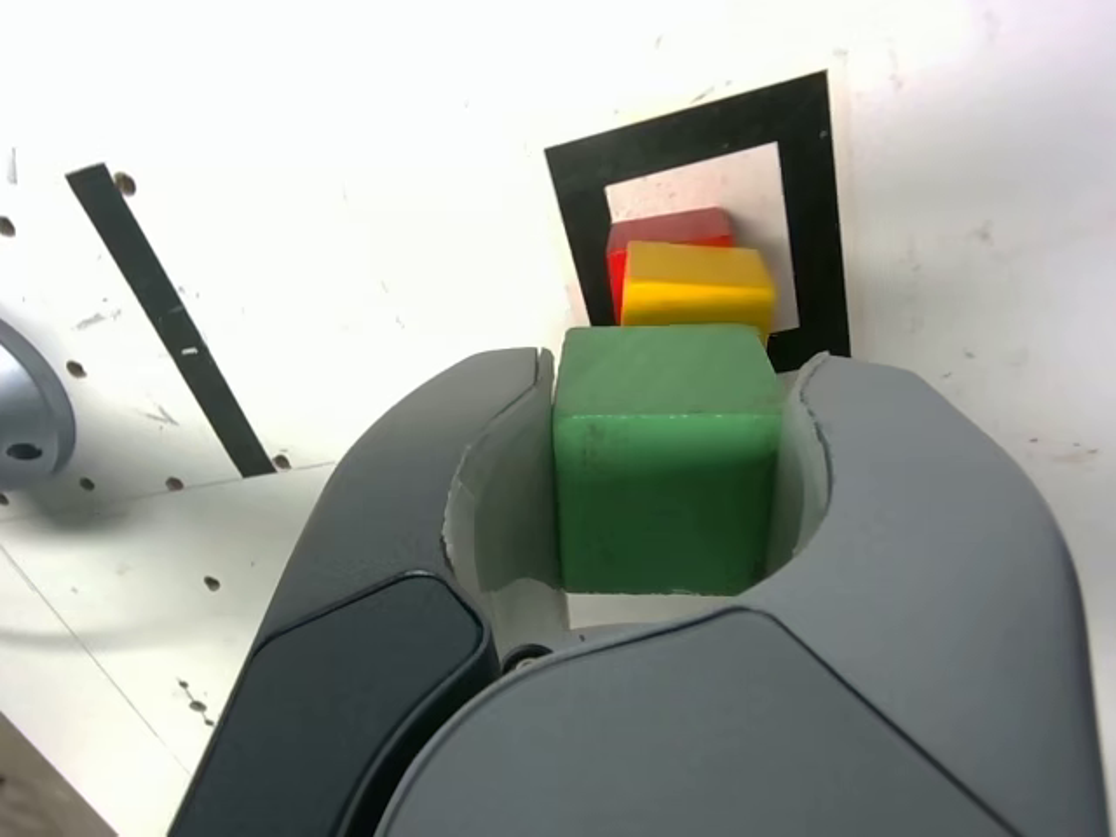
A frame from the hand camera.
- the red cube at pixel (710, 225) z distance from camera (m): 0.228
